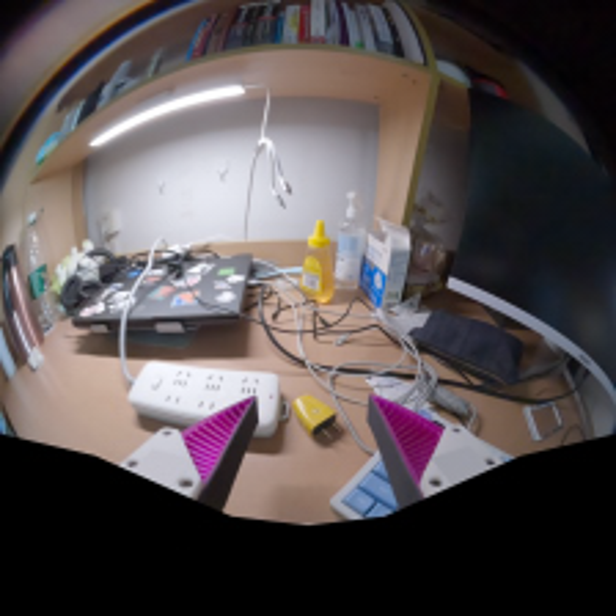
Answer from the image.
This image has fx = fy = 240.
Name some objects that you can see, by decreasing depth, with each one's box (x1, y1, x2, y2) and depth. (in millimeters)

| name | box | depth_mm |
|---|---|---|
| clear plastic bottle | [336, 192, 366, 289] | 454 |
| yellow glue bottle | [300, 220, 336, 302] | 435 |
| blue and white carton | [360, 217, 412, 308] | 395 |
| black laptop with stickers | [72, 253, 253, 333] | 364 |
| black fabric pouch | [410, 311, 522, 385] | 272 |
| yellow plug adapter | [292, 396, 336, 434] | 225 |
| white power strip | [129, 363, 280, 437] | 221 |

